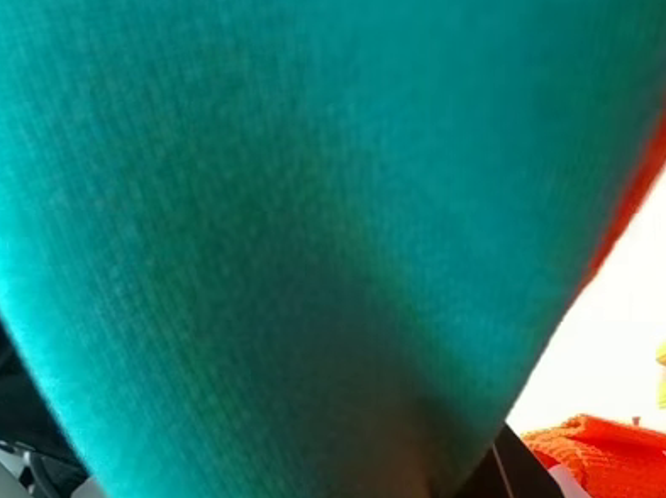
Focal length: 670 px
Where along the depth axis is point <471, 481>, counting from the camera?
=> 7 centimetres
Find the depth of point <470, 475>.
=> 7 centimetres
Between point <546, 332> and point <471, 481>, how far is it?
=> 2 centimetres
